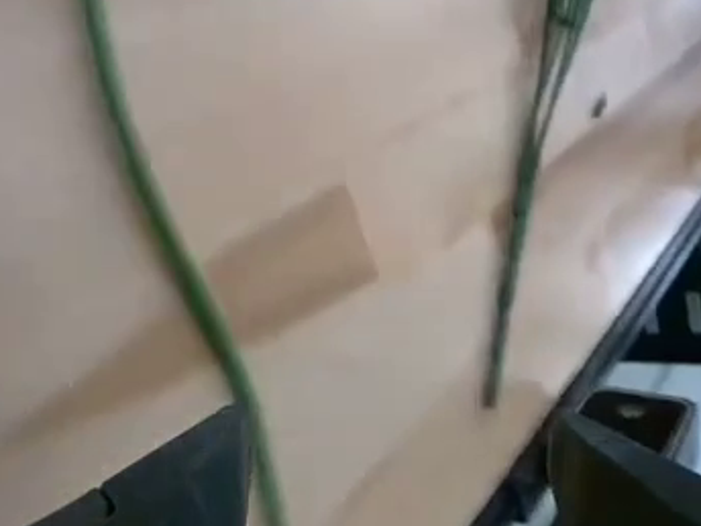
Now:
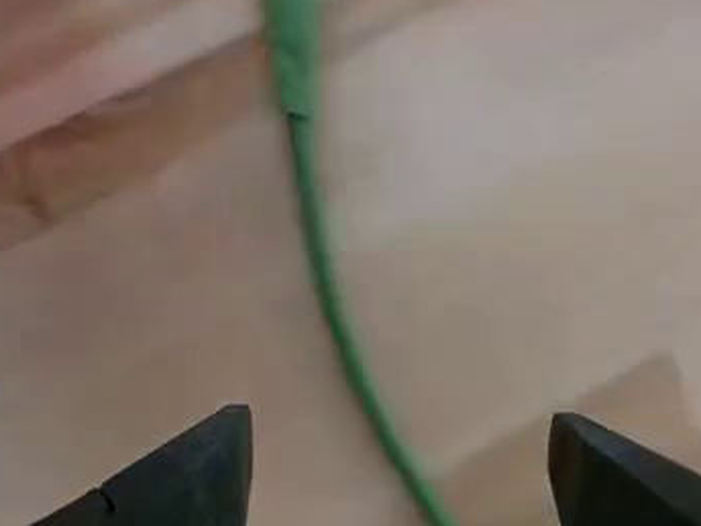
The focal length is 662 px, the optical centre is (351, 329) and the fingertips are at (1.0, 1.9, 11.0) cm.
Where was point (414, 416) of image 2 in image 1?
[184, 202]
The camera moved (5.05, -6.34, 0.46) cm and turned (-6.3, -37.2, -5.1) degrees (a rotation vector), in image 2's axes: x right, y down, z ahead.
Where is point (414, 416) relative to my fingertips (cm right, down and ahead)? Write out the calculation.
Match in image 1: (184, 202)
Lens distortion: small
Without the rotation = (184, 202) rotated by (6.3, 37.2, 5.1) degrees = (652, 117)
Disparity in y = 117 − 416 = -299 px
Pixels from centre = 117 − 329 = -212 px
Depth = (focal length × move down − pixels from centre × move ahead) ÷ disparity = (662 × (-6.34) − (-212) × 0.46) ÷ (-299) = (-4197.08 − (-97.52)) ÷ (-299) = -4099.56 ÷ (-299) = 13.7 cm
Right of the camera = (x − centre x) × depth ÷ focal length = (414 − 351) × 13.7 ÷ 662 = 1.3 cm
Down from the camera = (y − centre y) × depth ÷ focal length = (416 − 329) × 13.7 ÷ 662 = 1.8 cm
From the fingertips = (right, down, depth) − fingertips = (1.3, 1.8, 13.7) − (1.0, 1.9, 11.0) = (0.3, -0.1, 2.7) cm
Would the fingertips close on that exact spot? no
